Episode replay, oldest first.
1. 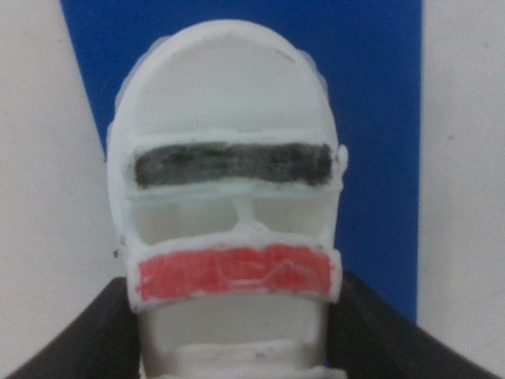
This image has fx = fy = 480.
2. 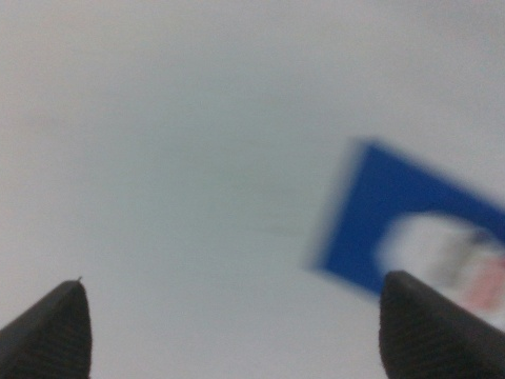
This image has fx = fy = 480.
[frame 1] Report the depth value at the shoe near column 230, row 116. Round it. About 10 cm.
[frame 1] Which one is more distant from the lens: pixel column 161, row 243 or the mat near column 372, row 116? Farther: the mat near column 372, row 116
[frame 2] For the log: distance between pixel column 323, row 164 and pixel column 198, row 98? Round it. About 9 cm.
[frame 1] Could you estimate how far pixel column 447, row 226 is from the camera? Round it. 17 cm from the camera.
